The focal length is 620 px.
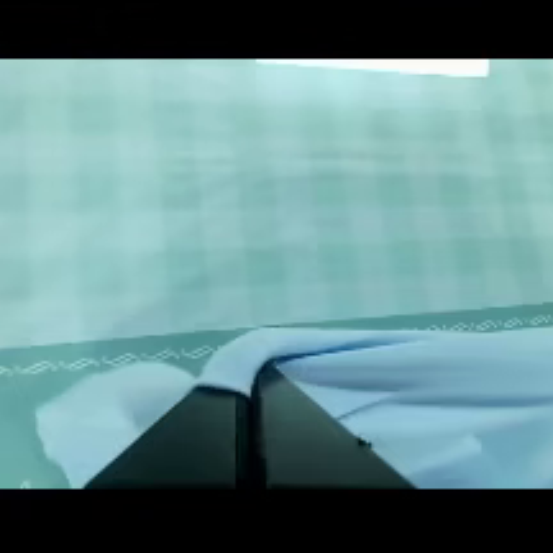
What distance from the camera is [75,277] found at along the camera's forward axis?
53.1 cm

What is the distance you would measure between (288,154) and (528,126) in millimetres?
311

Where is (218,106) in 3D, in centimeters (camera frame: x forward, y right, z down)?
(62.0, -5.8, -17.2)

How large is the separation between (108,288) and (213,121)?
0.658 ft

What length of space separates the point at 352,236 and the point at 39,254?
0.301 metres

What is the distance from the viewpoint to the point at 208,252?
577mm

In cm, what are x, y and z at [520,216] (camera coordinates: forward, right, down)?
(70.5, 27.6, -6.8)

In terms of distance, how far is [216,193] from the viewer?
595 millimetres

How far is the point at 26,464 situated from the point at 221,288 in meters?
0.222

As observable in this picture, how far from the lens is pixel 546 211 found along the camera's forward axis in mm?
718

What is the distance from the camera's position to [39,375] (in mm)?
501

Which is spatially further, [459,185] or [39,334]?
[459,185]

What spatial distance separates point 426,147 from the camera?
68.7 centimetres

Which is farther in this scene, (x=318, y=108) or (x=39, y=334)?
(x=318, y=108)

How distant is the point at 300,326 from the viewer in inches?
23.08

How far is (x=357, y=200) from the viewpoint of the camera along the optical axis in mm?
642

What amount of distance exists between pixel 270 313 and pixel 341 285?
0.082 m

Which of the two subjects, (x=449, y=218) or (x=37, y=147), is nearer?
(x=37, y=147)

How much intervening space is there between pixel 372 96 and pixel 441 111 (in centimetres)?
8.6

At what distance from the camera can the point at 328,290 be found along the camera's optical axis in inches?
23.86

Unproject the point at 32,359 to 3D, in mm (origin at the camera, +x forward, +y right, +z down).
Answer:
(503, -203, 69)
